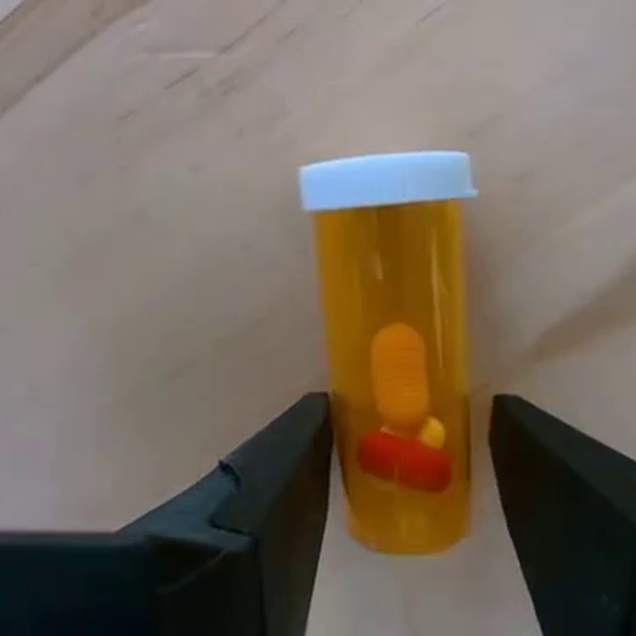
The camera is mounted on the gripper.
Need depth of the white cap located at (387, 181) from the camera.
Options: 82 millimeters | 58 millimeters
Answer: 82 millimeters
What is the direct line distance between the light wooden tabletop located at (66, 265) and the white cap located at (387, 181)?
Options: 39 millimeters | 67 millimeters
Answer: 67 millimeters
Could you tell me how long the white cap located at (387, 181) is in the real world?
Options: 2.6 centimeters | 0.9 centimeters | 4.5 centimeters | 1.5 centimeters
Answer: 2.6 centimeters
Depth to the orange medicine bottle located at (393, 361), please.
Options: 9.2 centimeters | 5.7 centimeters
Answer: 9.2 centimeters
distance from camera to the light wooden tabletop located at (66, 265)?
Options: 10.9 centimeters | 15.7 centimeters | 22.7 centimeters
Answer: 10.9 centimeters
